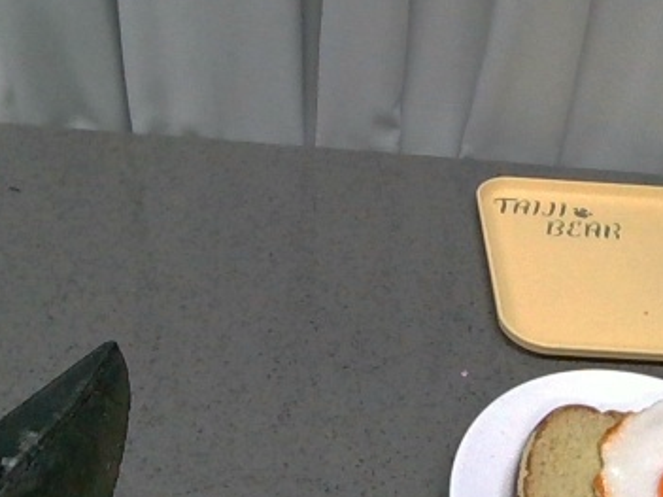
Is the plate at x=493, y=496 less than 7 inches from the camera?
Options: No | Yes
No
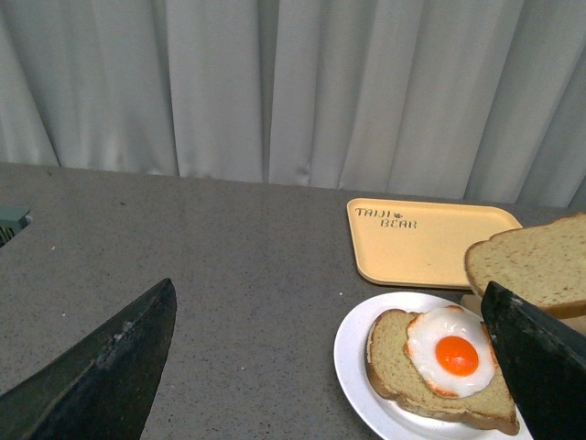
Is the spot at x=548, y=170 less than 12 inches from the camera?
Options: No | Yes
No
